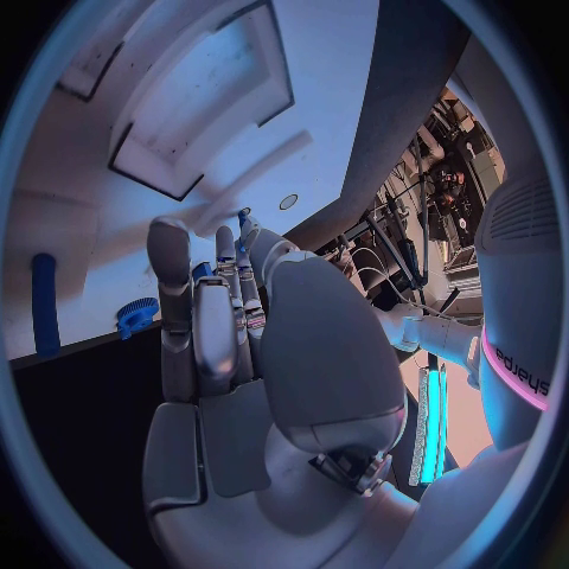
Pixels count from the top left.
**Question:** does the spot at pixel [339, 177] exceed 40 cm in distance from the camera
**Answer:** no

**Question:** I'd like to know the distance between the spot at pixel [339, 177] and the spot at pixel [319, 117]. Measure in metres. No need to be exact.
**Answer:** about 0.11 m

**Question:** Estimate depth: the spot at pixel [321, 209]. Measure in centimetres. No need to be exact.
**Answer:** about 25 cm

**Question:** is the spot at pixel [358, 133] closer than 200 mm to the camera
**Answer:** yes

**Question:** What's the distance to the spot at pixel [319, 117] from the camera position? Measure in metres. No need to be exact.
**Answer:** about 0.08 m

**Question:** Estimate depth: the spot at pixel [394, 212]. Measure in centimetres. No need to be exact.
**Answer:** about 57 cm

